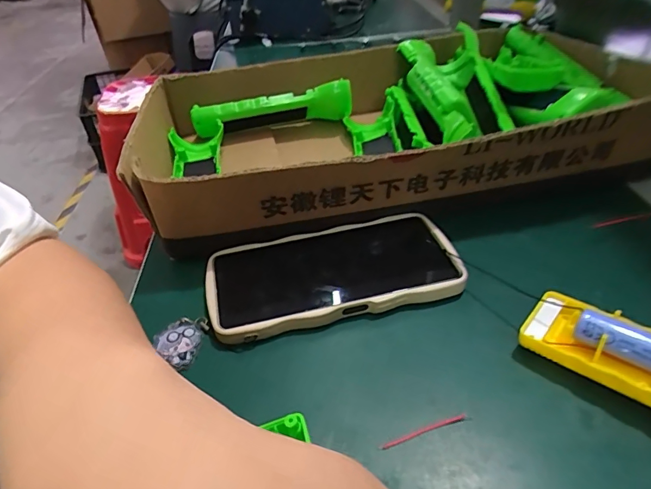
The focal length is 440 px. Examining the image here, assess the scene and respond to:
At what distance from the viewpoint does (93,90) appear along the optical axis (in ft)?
7.166

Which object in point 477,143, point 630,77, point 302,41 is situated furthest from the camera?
point 302,41

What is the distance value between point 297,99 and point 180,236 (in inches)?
8.13

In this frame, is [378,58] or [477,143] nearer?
[477,143]

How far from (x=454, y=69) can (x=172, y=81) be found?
11.07 inches

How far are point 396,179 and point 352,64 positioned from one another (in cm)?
21.6

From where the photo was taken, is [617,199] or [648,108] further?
[617,199]

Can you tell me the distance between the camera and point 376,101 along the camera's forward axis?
503 mm

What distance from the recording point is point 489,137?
0.304 m

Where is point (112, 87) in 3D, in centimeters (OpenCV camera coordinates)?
(-65.6, -48.1, 132.7)

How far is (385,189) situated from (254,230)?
0.327ft

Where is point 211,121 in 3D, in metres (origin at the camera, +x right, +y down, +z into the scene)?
(-0.114, -0.122, 0.436)

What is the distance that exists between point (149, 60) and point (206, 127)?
2.066 meters

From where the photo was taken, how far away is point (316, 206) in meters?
0.318

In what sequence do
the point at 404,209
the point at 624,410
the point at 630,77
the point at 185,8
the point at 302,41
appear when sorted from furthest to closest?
the point at 185,8 > the point at 302,41 > the point at 630,77 > the point at 404,209 > the point at 624,410

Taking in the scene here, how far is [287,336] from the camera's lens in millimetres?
273

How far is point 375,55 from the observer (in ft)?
1.505

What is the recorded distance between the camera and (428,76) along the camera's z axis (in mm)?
389

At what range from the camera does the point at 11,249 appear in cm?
21.8

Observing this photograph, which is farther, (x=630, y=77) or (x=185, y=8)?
(x=185, y=8)

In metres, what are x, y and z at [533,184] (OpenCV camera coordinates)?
(0.159, -0.046, 0.346)

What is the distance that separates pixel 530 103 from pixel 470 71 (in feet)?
0.224

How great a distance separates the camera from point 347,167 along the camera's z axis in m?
0.297
